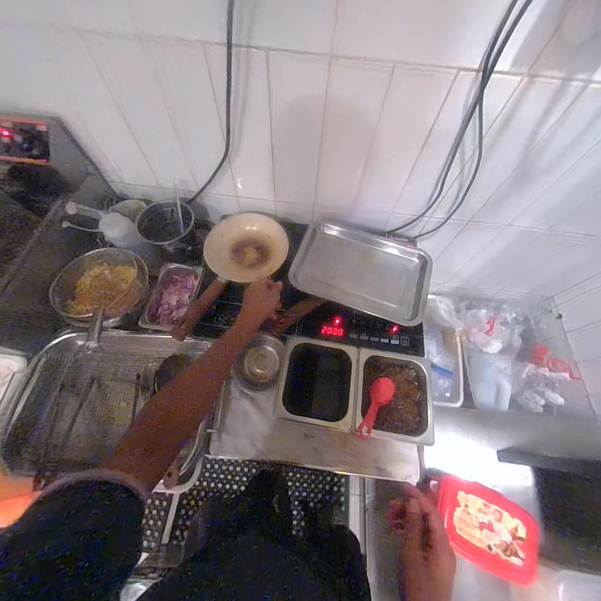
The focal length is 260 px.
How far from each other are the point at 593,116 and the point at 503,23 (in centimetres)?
24.7

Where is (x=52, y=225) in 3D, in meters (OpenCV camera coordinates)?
(-0.635, -0.192, 0.666)

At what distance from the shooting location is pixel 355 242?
66.5 cm

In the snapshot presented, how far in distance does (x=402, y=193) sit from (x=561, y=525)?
71.5 centimetres

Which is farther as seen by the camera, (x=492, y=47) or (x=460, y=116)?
(x=460, y=116)

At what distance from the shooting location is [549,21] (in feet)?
1.174

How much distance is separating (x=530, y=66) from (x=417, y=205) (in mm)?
284

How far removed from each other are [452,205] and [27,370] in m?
1.021

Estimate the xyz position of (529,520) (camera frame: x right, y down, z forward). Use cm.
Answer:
(39.8, 38.3, 45.2)

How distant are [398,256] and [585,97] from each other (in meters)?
0.380

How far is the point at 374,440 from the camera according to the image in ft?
1.892

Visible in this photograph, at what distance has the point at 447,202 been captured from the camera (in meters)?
0.627

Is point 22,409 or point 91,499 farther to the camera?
point 22,409

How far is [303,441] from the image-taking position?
0.585 m

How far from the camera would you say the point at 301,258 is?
24.54 inches

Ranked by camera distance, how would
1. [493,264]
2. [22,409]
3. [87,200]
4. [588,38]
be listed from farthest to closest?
[493,264] > [87,200] > [22,409] > [588,38]

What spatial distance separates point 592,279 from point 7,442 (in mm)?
1522

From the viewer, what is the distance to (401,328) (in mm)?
605

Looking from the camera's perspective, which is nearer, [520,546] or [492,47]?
[492,47]

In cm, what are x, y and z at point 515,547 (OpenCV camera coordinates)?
(34.9, 40.3, 42.4)

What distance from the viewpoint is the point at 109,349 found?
1.991ft

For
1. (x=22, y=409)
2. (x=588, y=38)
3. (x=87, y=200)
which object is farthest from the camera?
(x=87, y=200)

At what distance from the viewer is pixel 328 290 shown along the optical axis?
0.626m
